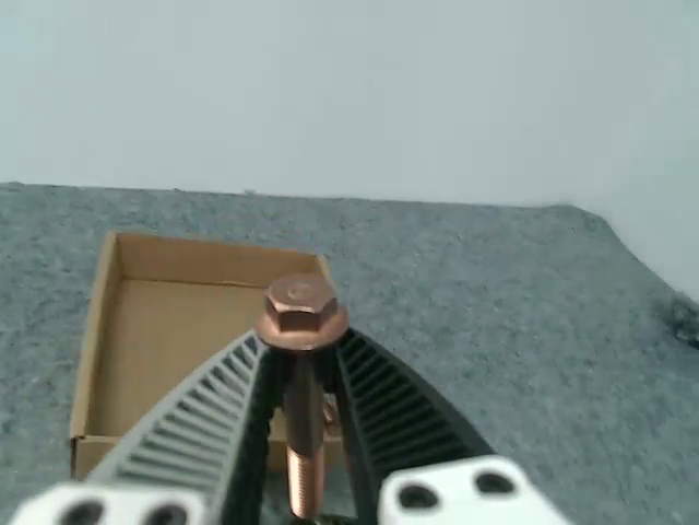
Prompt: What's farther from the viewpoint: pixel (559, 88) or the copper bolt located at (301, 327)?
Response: Pixel (559, 88).

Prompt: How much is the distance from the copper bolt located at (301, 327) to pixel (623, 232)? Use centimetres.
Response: 70.0 cm.

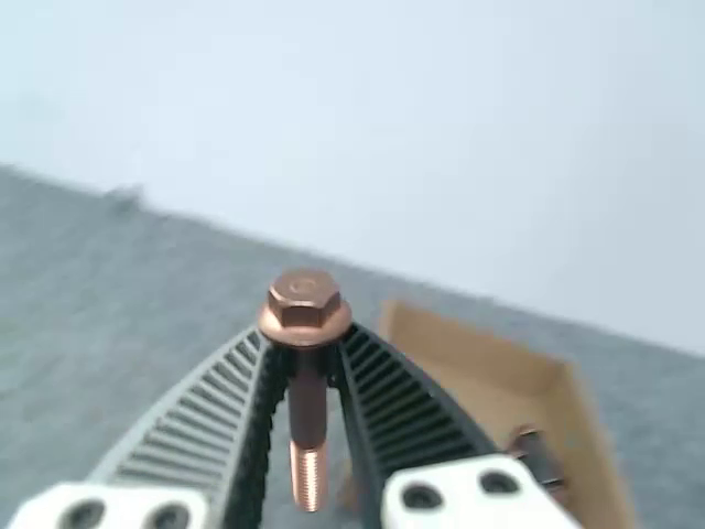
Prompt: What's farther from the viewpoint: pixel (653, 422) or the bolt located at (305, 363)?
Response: Pixel (653, 422).

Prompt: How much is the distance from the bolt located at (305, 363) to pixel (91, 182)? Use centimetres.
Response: 42.0 cm.

